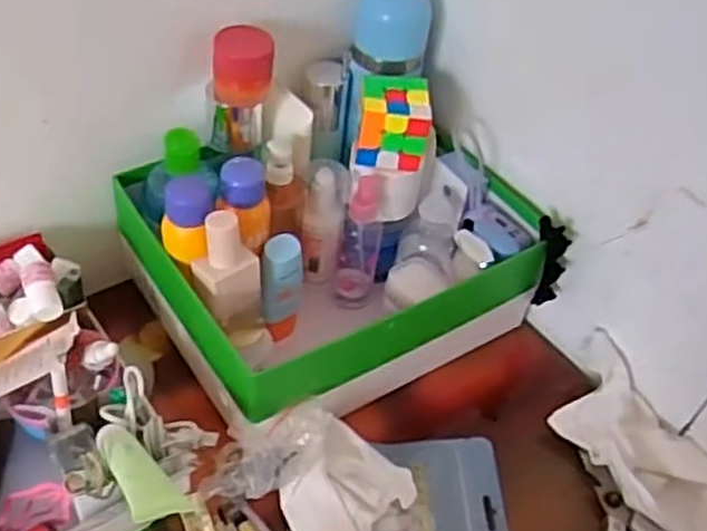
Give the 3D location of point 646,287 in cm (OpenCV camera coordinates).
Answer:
(22.3, 1.7, 63.0)

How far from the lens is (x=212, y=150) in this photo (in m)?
0.665

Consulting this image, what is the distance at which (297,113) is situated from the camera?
65.4 cm

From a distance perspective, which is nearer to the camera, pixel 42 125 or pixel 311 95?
pixel 42 125

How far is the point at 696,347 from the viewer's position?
61.6cm

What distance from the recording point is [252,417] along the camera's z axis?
575 millimetres

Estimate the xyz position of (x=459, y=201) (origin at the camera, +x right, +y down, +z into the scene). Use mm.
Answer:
(92, -55, 708)

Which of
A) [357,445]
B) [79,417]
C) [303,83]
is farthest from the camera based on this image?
[303,83]

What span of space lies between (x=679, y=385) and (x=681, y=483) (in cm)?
7.5

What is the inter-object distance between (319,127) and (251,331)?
200 mm

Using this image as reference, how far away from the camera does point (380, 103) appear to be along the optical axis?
63.4 cm

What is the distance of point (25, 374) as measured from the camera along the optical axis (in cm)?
56.3

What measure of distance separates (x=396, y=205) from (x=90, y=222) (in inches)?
10.23

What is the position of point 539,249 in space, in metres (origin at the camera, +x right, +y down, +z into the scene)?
(0.149, -0.013, 0.659)

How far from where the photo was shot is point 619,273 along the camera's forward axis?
0.645 m

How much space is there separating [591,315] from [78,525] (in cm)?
43.8

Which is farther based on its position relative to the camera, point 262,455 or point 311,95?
point 311,95

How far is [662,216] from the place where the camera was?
0.596m

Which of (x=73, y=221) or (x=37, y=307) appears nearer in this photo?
(x=37, y=307)

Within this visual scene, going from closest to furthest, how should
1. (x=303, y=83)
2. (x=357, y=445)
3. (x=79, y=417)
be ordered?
(x=79, y=417) < (x=357, y=445) < (x=303, y=83)

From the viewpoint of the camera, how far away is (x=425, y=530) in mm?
591

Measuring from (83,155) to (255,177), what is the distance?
155mm

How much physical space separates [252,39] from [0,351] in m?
0.304
